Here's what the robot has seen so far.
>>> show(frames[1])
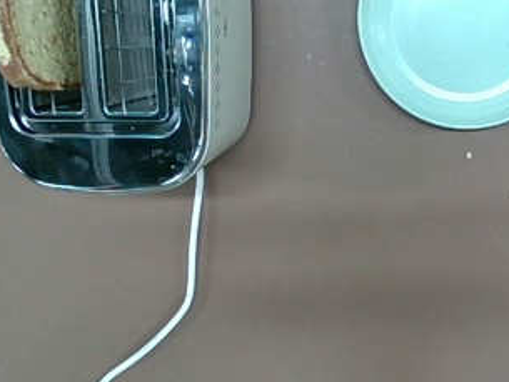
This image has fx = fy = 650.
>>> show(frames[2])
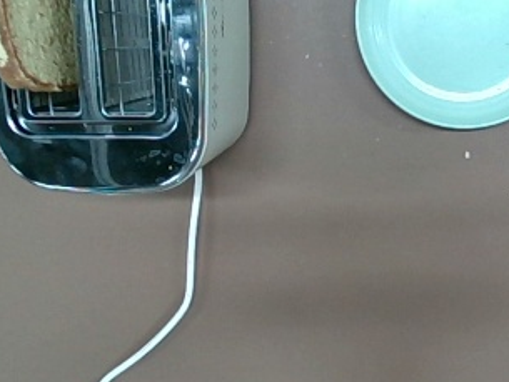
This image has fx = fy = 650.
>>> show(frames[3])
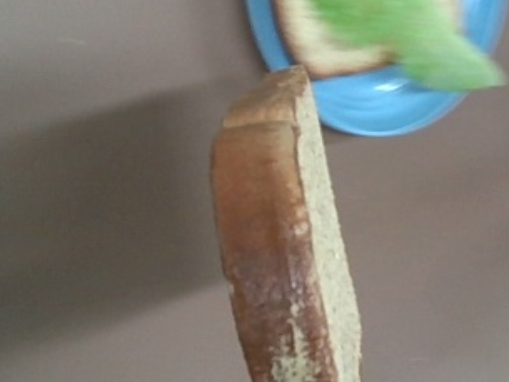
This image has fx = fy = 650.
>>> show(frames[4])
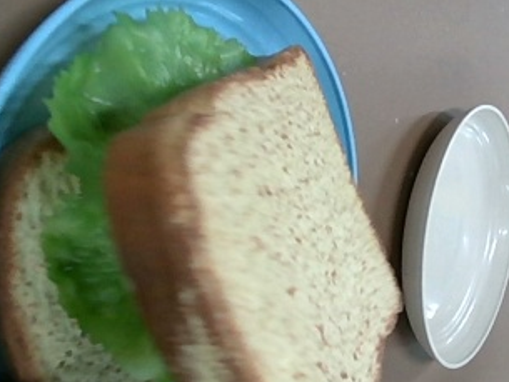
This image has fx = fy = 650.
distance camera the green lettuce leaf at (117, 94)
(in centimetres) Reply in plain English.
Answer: Approximately 19.9 centimeters.
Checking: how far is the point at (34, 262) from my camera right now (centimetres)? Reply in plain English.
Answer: Maybe 19.9 centimeters.
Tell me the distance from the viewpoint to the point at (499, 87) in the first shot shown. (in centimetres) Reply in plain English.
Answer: 57.0 centimeters or so.
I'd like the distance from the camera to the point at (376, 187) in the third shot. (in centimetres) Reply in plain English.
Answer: Somewhere near 46.2 centimeters.
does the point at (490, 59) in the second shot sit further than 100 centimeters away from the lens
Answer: No.
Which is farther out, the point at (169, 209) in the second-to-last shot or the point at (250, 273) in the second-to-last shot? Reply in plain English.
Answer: The point at (169, 209) in the second-to-last shot is further away.
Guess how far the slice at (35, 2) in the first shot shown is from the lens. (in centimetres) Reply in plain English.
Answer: It's roughly 43.4 centimeters from the lens.
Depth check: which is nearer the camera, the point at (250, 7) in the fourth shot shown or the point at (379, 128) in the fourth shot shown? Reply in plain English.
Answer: The point at (250, 7) in the fourth shot shown is closest.
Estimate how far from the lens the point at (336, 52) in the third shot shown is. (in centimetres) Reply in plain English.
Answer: About 39.4 centimeters from the camera.
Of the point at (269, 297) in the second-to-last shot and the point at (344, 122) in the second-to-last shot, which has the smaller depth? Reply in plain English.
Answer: That's the point at (269, 297) in the second-to-last shot.
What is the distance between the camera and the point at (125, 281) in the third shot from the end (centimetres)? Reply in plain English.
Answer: About 68.9 centimeters.
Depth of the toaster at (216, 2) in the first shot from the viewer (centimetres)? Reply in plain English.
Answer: 46.4 centimeters, roughly.
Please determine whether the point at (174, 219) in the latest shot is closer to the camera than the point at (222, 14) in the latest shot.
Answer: Yes.
